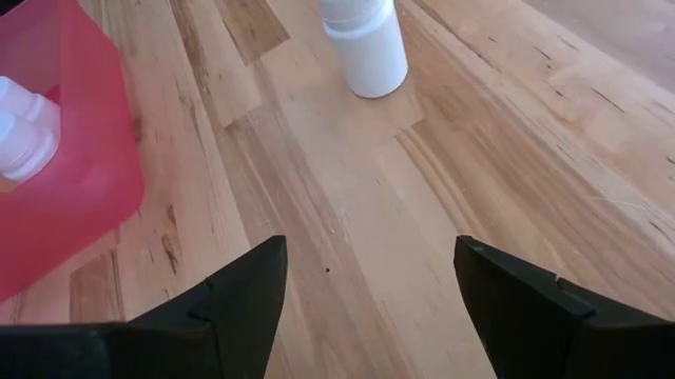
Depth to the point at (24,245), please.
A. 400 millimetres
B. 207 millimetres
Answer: B. 207 millimetres
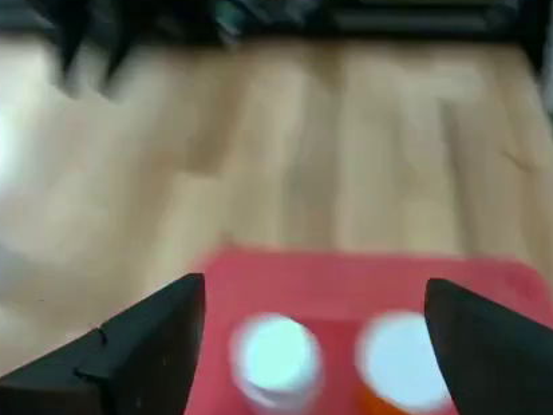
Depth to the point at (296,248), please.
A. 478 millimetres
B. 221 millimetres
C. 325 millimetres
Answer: C. 325 millimetres
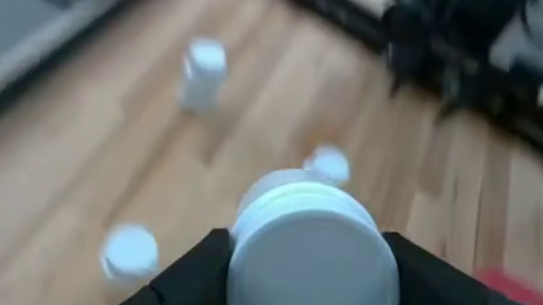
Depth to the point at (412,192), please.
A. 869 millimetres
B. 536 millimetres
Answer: B. 536 millimetres
